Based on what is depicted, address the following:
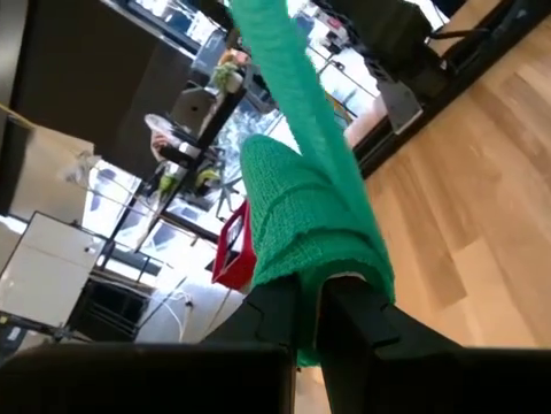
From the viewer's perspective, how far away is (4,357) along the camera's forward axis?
9.068ft

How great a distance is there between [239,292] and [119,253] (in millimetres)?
2464

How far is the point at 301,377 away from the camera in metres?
0.543

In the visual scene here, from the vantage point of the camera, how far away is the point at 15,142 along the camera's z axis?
12.141 feet

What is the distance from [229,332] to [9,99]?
4.309 m

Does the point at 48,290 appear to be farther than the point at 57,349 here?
Yes

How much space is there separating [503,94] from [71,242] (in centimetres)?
475.1

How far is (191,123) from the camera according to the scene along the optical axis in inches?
91.72

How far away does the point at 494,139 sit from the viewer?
45.0 cm

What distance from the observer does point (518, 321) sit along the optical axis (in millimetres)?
334

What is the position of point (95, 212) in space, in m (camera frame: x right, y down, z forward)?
(-2.082, 0.060, 4.219)

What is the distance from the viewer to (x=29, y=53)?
10.549ft

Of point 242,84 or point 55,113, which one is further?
point 55,113

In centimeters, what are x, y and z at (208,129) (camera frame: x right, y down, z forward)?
(-38.6, -44.3, 211.9)

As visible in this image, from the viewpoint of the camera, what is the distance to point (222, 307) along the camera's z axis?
9.624 ft

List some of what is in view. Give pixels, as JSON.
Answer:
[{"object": "bandage", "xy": [319, 140]}]

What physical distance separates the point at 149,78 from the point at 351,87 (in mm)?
1873

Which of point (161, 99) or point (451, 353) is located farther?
point (161, 99)
